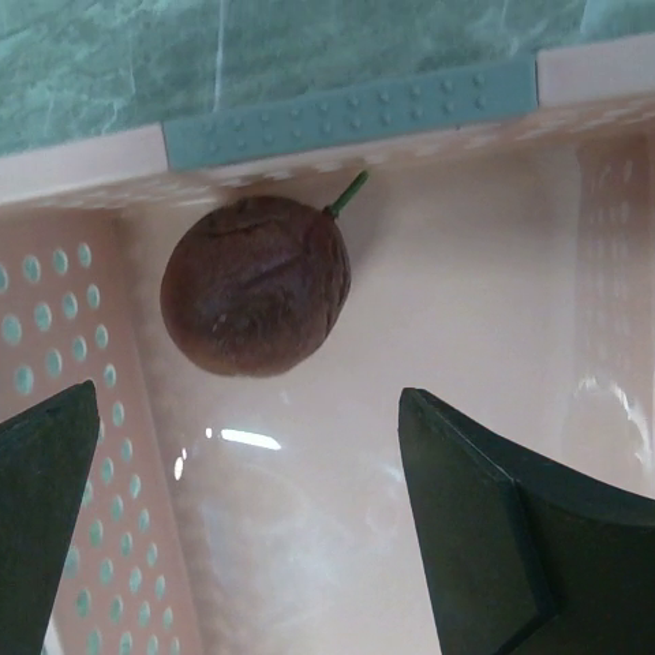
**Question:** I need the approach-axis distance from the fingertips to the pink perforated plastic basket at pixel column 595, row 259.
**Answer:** 2.5 inches.

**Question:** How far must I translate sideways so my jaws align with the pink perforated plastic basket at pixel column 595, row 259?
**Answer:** Right 4.6 inches.

